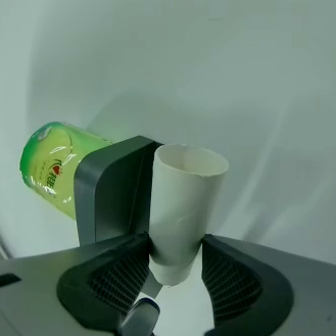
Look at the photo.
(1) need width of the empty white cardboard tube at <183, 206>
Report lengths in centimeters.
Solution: 3.5
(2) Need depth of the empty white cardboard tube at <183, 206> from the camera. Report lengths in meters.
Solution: 0.077
